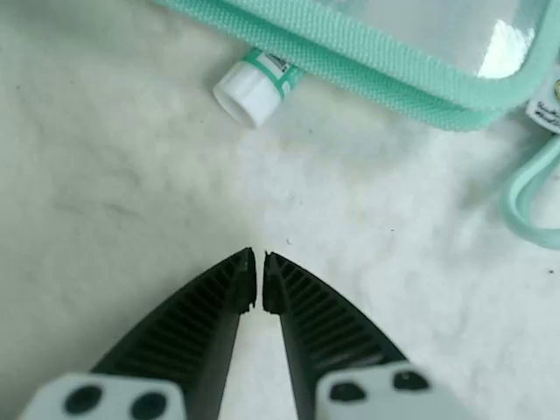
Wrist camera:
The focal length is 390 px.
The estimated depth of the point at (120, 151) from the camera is 0.143 m.
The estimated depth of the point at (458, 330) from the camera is 0.152 m.
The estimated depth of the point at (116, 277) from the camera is 0.140 m.
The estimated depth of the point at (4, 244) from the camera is 0.136 m.
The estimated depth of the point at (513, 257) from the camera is 0.157 m.
